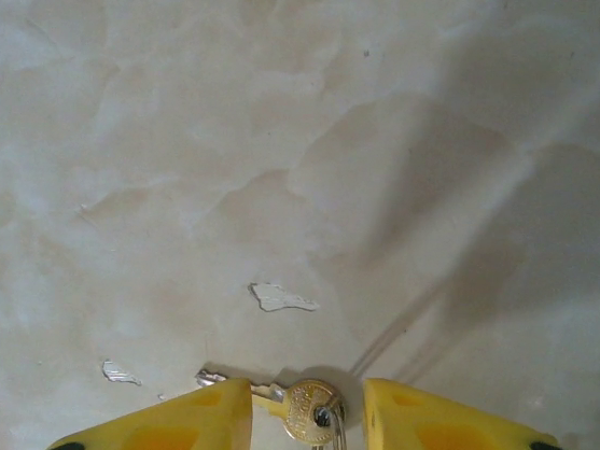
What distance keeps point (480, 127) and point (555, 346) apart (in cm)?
5.0

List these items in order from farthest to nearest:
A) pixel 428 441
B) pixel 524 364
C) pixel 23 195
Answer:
pixel 23 195 → pixel 524 364 → pixel 428 441

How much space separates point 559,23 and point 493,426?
3.02 inches

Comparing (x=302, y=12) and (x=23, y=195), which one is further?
(x=23, y=195)

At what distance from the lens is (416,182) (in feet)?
0.304

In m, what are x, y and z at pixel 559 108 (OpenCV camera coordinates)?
(0.052, -0.024, 0.085)

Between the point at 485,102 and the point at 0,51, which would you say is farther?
the point at 0,51

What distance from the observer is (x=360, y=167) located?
0.095 m

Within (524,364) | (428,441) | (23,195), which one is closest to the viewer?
(428,441)

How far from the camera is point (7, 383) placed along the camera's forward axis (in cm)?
12.6

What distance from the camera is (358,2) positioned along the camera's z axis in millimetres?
91

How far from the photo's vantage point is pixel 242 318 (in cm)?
10.6

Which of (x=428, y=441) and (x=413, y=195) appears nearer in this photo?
(x=428, y=441)

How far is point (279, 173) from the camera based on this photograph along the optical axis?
99 millimetres

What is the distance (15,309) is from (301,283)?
0.281 feet

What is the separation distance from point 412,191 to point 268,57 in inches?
1.72

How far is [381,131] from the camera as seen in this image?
9.3 centimetres

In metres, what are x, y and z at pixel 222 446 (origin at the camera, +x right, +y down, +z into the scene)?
(-0.012, 0.034, 0.063)

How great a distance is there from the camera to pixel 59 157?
11.2 centimetres

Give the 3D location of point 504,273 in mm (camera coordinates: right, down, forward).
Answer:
(44, 11, 91)

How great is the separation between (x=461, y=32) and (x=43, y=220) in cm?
11.3

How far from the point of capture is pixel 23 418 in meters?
0.126

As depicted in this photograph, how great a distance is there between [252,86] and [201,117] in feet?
0.047
